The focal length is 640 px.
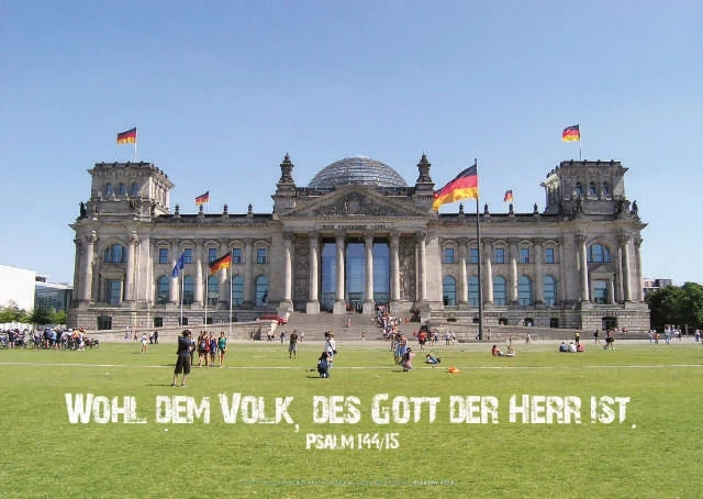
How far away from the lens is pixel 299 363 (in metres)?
33.9

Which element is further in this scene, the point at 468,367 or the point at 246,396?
the point at 468,367

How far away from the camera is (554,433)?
13414 mm

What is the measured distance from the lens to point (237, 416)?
1561cm

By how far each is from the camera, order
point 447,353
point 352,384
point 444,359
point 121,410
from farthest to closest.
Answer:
point 447,353
point 444,359
point 352,384
point 121,410

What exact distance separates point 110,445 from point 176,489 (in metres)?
3.39

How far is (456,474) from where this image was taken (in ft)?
33.4

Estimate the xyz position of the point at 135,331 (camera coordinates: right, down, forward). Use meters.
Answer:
(-24.17, 9.16, 71.25)

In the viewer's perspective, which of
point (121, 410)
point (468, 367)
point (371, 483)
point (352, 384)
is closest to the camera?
point (371, 483)

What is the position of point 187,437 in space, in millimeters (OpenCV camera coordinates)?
(-3313, 3801, 12836)

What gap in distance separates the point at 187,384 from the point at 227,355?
19.2 m

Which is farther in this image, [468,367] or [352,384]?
[468,367]

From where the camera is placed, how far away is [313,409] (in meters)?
16.2

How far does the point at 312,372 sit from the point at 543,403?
12.5 m

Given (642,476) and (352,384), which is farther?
(352,384)

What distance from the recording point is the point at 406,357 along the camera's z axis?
28312 mm

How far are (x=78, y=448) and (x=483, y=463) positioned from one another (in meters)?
7.34

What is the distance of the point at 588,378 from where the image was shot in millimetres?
23750

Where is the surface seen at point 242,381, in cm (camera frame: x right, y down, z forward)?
(-393, 476, 2289)

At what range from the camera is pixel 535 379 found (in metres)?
23.4

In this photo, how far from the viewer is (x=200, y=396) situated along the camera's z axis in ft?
62.3

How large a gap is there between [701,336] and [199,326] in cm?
5702

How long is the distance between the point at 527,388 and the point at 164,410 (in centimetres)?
1118
